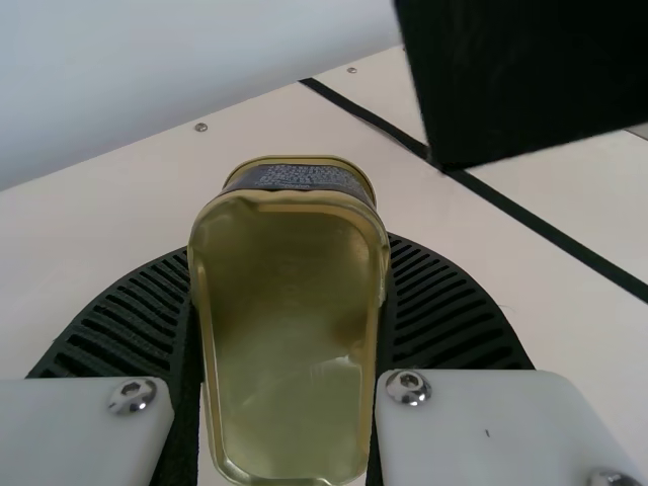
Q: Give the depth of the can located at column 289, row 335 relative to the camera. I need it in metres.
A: Approximately 0.106 metres.
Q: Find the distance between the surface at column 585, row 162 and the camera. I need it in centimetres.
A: Approximately 50.9 centimetres.
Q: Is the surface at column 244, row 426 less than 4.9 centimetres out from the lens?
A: No.
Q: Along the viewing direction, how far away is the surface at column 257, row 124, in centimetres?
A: Approximately 47.2 centimetres.
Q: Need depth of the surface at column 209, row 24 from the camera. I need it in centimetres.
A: Approximately 45.5 centimetres.
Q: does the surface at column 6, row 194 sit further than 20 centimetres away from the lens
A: Yes.
